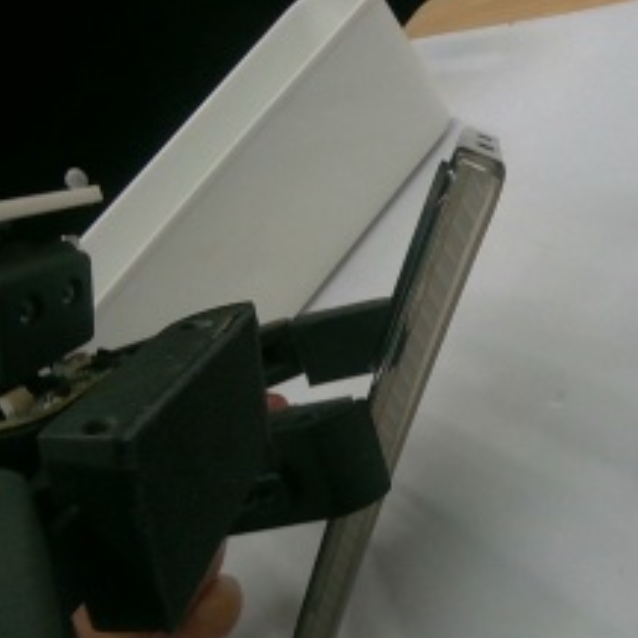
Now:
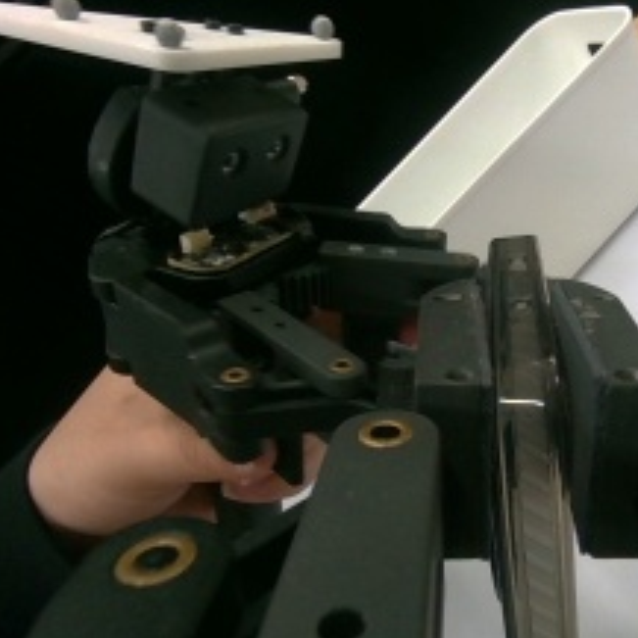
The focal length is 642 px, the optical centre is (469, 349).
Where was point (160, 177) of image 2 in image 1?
moved
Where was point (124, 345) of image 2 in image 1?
moved
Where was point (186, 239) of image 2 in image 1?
moved
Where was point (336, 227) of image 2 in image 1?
moved
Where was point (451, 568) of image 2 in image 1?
[241, 541]
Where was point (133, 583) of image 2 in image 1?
on the gripper
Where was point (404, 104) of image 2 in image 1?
hidden
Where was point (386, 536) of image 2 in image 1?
on the gripper
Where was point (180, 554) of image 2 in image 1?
on the gripper
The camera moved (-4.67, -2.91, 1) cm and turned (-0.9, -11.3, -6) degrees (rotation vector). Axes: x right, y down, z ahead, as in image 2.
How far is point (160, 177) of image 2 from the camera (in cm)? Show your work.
Match in image 1: it moved, so can't triangulate
Depth by eye ≈ 16.8 cm
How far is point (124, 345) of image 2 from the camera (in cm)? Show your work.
Match in image 1: it moved, so can't triangulate
Depth by eye ≈ 16.6 cm
